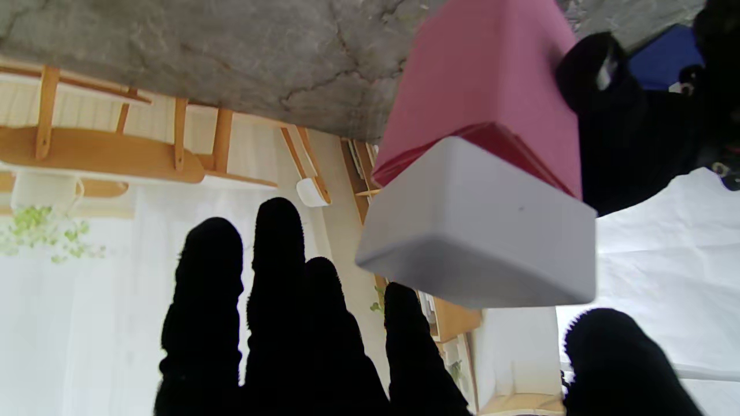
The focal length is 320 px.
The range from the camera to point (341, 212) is 47.5 centimeters.
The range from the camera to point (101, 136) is 33.4 centimeters.
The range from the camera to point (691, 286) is 131.2 centimeters.
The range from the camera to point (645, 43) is 34.4 centimeters.
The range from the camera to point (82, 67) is 33.8 centimeters.
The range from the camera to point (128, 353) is 27.0 centimeters.
